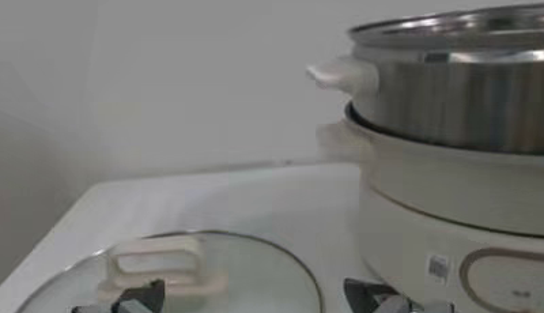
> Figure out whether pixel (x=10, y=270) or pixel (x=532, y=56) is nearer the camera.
Pixel (x=532, y=56)
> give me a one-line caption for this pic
A gripper's view of a white electric cooker with a metal pot stacked on it and a glass lid lying beside it on a white surface.
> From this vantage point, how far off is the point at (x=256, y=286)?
Roughly 42.2 cm
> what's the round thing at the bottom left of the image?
A glass lid with a handle
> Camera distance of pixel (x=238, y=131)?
Roughly 72.4 cm
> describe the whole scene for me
An electric cooker with a metal pot or steamer section stacked on top stands on the right side of a white surface. A clear lid with a pale handle lies on the left, and dark gripper tips show along the bottom edge. The wall behind is plain and light gray.
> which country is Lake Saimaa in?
Lake Saimaa is in Finland.
